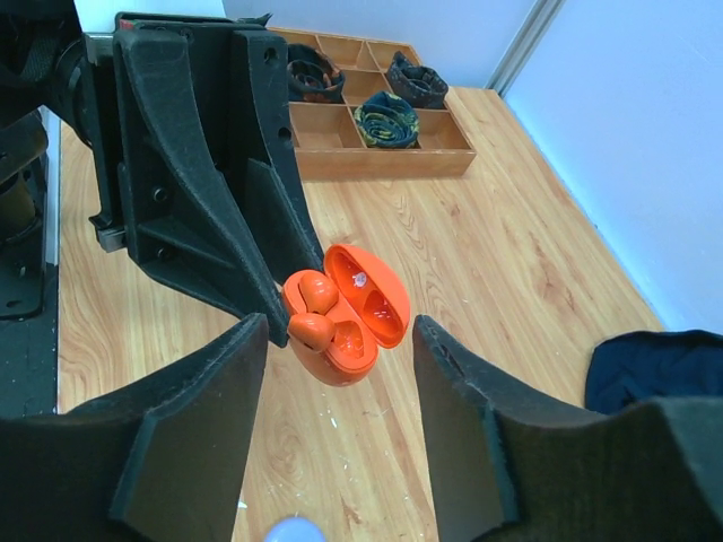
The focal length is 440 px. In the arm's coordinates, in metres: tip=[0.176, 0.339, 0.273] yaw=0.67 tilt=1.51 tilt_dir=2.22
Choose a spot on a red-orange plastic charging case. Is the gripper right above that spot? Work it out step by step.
Red-orange plastic charging case: at (369, 313)
Going straight down, the gripper lands at: (325, 348)
Gap right in the image ≈ 0.015 m
Gap up in the image ≈ 0.015 m
Image right, in the arm's axes = (cos(yaw), sin(yaw)) = (cos(0.67), sin(0.67)) = (0.784, 0.621)
Image up, in the arm's axes = (-sin(yaw), cos(yaw)) = (-0.621, 0.784)
Move = gap right × image right + gap up × image up = 0.015 × (0.784, 0.621) + 0.015 × (-0.621, 0.784) = (0.002, 0.021) m
Goal = tip + move = (0.176, 0.339) + (0.002, 0.021) = (0.178, 0.360) m
Length of the move = √(0.002² + 0.021²) = 0.021 m
Lined up (within 0.02 m)? 0.021 ≥ 0.02, so no
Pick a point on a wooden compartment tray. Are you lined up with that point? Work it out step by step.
Wooden compartment tray: at (332, 153)
Going straight down, the gripper lands at: (325, 348)
Gap right in the image ≈ 0.041 m
Gap up in the image ≈ 0.354 m
Image right, in the arm's axes = (cos(yaw), sin(yaw)) = (cos(0.67), sin(0.67)) = (0.784, 0.621)
Image up, in the arm's axes = (-sin(yaw), cos(yaw)) = (-0.621, 0.784)
Move = gap right × image right + gap up × image up = 0.041 × (0.784, 0.621) + 0.354 × (-0.621, 0.784) = (-0.188, 0.303) m
Goal = tip + move = (0.176, 0.339) + (-0.188, 0.303) = (-0.012, 0.642) m
Length of the move = √((-0.188)² + 0.303²) = 0.357 m
Lined up (within 0.02 m)? 0.357 ≥ 0.02, so no
